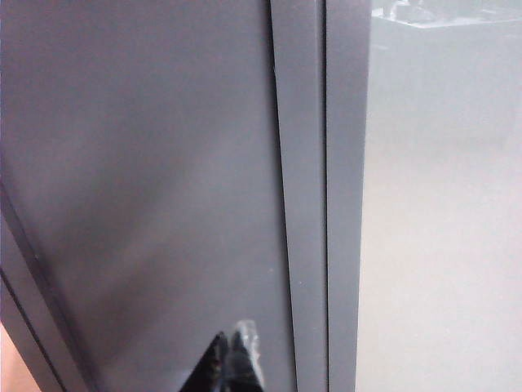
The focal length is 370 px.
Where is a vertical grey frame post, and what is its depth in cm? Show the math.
Position in the image: (318, 187)
Endpoints: (283, 196), (324, 195)
Size in pixels = sqrt((324 - 283)^2 + (196 - 195)^2) = 41 px
True size: about 2.8 cm
Distance = focal length * true size / size in pixels = 370 * 2.8 / 41 = 25.3 cm
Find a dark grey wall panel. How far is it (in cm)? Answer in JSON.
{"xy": [147, 181], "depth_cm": 26.6}
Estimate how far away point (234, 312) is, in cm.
32.1
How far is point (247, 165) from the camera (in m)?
0.26
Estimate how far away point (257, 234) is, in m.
0.28
